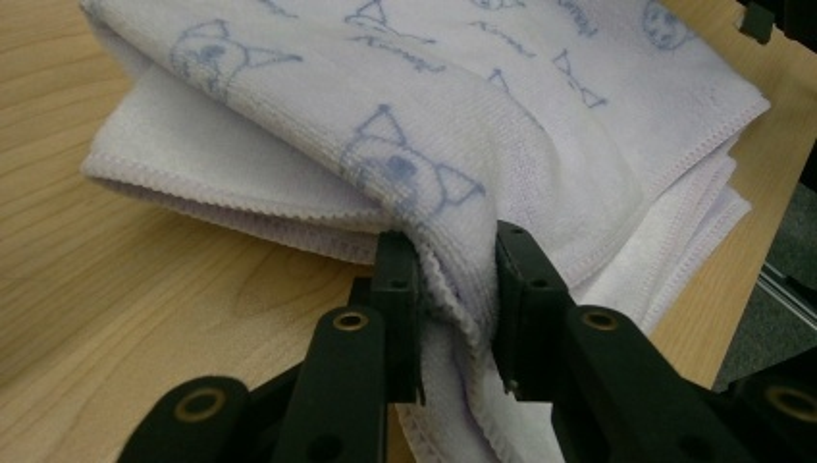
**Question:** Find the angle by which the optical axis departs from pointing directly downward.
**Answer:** 31°.

